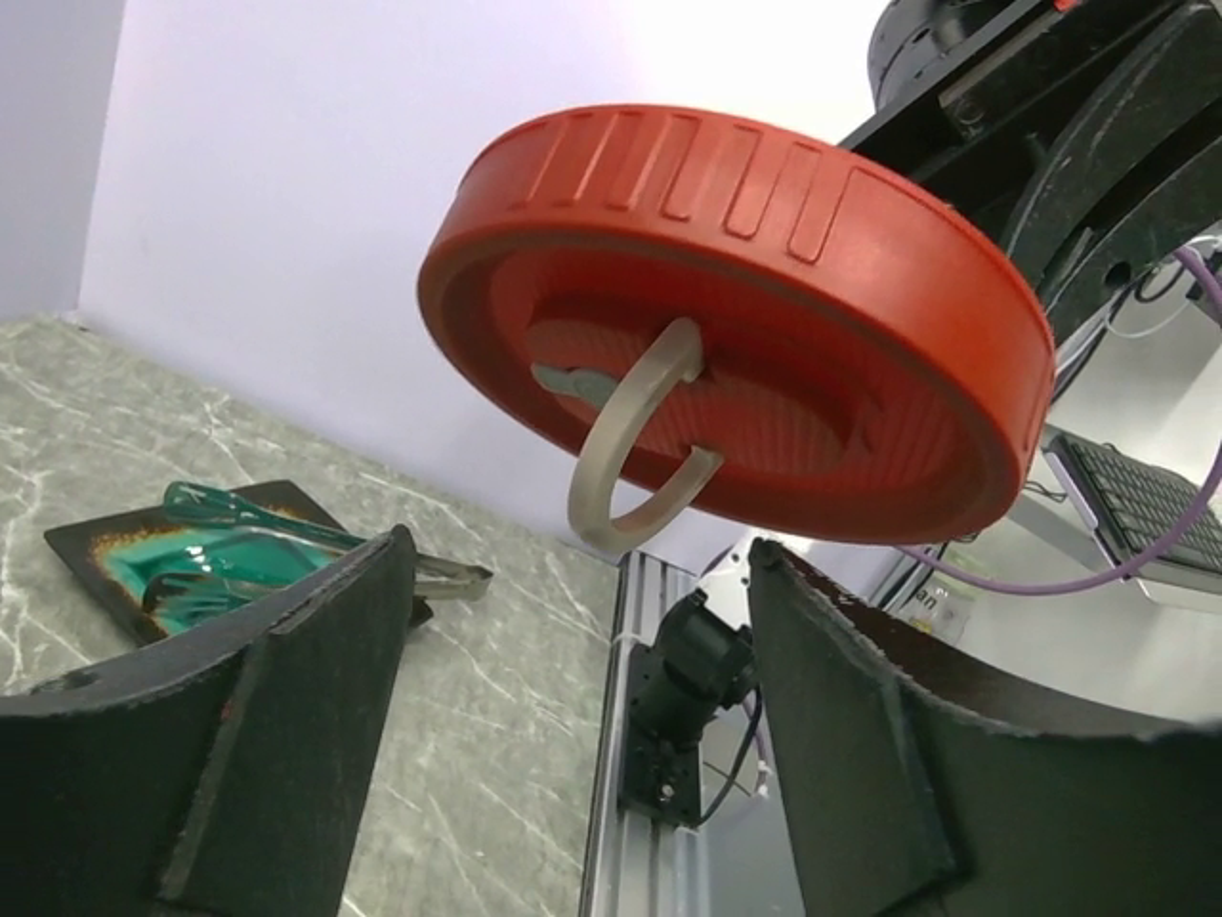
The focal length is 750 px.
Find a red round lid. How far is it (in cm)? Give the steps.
Pixel: (871, 390)
Edge pixels: (454, 206), (1040, 432)
Span in pixels = √((1040 − 454)² + (432 − 206)²) = 628 px
Real span ≈ 9.4 cm
Distance from the camera = focal length × real span ÷ span in pixels = 750 × 9.4 ÷ 628 = 11.2 cm
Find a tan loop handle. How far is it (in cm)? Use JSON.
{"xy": [673, 362], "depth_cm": 11.6}
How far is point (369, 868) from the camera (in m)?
0.449
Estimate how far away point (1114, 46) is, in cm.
16.1
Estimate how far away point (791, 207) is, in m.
0.089
